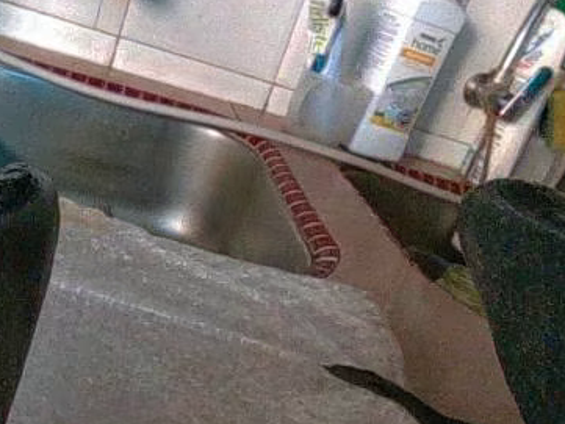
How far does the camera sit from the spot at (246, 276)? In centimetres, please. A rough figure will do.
Roughly 34 cm.
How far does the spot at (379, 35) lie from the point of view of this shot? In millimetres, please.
Roughly 723 mm.
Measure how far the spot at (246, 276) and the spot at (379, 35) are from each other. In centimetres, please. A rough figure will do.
Roughly 47 cm.
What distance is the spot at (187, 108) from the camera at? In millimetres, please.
Roughly 675 mm.
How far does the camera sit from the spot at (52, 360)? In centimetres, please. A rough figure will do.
Roughly 23 cm.
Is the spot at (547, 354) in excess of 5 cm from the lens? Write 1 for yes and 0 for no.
1
